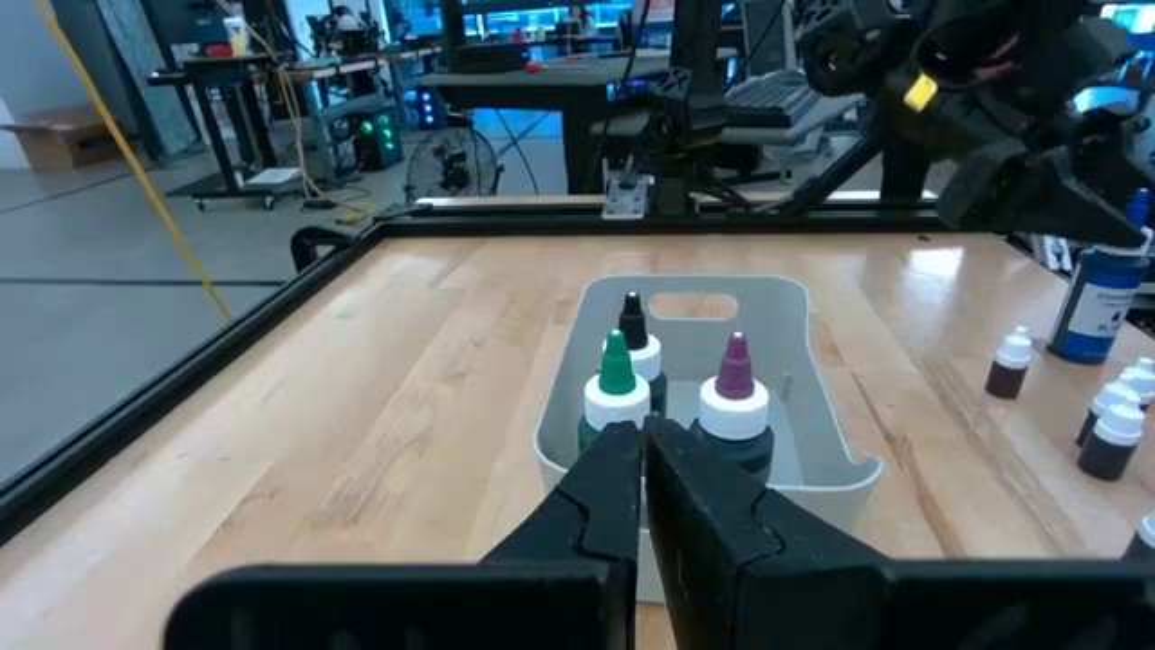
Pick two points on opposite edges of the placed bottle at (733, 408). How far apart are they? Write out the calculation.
Actual span ≈ 2.7 cm
Endpoints: (699, 408), (767, 408)
Span in the image = 767 − 699 = 68 px
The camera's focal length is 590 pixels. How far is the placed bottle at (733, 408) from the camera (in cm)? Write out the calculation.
Depth = focal length × actual span ÷ span in the image = 590 × 2.7 ÷ 68 = 23.4 cm
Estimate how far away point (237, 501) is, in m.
0.339
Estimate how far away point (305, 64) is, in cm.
363.2
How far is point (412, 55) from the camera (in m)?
4.284
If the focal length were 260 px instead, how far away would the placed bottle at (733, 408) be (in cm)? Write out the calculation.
Depth = focal length × actual span ÷ span in the image = 260 × 2.7 ÷ 68 = 10.3 cm
